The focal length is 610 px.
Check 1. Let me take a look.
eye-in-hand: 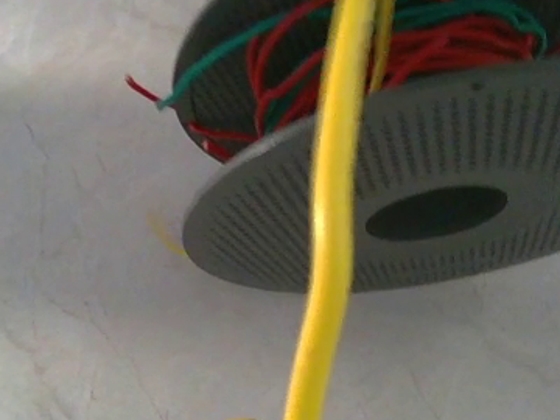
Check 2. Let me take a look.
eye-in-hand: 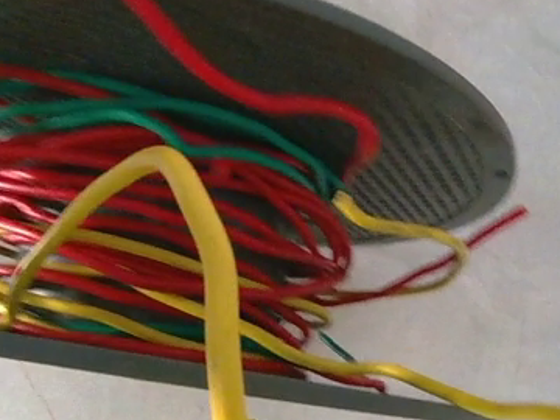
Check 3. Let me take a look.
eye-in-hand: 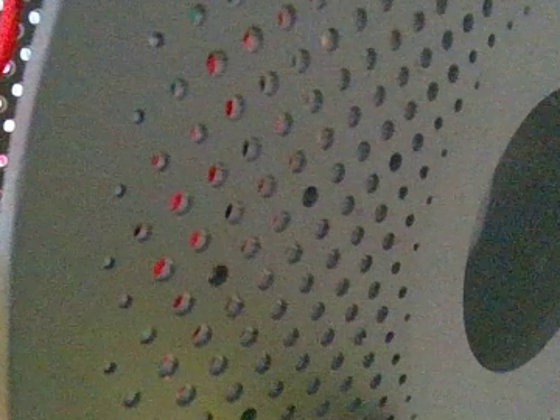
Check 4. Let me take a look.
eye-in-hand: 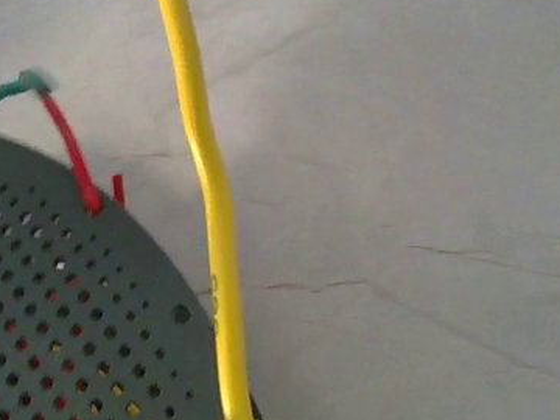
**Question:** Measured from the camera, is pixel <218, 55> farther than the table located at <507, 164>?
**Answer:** yes

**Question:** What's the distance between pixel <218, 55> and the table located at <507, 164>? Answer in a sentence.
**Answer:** Going straight from pixel <218, 55> to the table located at <507, 164> covers 107 millimetres.

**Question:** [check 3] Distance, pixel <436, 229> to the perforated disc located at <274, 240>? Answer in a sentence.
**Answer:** distance from pixel <436, 229> to the perforated disc located at <274, 240> is roughly 32 millimetres

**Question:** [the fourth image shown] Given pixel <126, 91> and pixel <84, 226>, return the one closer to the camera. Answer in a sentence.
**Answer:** The nearer to the camera, of pixel <126, 91> and pixel <84, 226>, is pixel <84, 226>.

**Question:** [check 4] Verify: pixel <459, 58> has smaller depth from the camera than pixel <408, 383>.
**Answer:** no

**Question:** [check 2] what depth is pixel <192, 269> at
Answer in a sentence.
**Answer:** The scene depth at pixel <192, 269> is 132 millimetres.

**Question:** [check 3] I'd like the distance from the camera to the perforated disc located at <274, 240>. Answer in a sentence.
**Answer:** From the look of it, the perforated disc located at <274, 240> is 71 millimetres from the camera.

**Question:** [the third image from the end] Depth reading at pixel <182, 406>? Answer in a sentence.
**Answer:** In camera coordinates, pixel <182, 406> has a depth of 269 millimetres.

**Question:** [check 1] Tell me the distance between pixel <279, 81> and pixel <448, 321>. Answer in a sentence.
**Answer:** A string stretched from pixel <279, 81> to pixel <448, 321> would measure 180 millimetres.

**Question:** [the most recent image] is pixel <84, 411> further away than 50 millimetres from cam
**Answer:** yes

